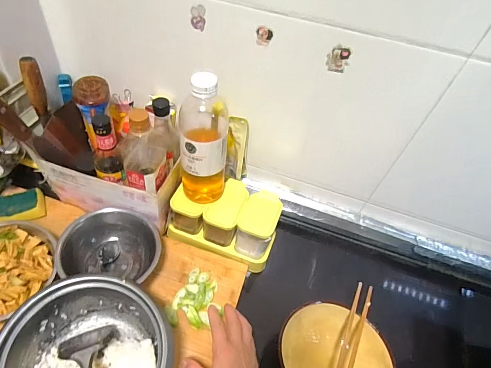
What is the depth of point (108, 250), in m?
0.58
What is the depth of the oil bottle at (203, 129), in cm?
56.9
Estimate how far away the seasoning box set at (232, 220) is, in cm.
67.4
